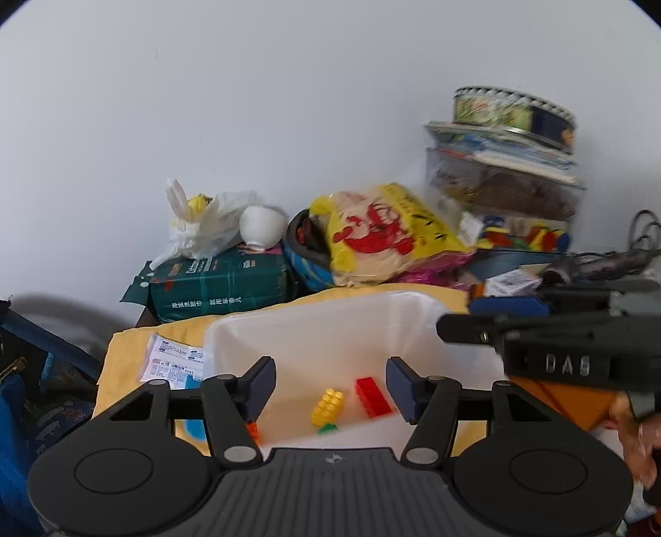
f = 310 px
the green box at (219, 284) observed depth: 52.4 centimeters
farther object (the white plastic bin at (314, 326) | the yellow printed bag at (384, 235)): The yellow printed bag
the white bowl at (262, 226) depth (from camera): 57.3 centimeters
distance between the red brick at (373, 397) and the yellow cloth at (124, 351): 38.1 centimeters
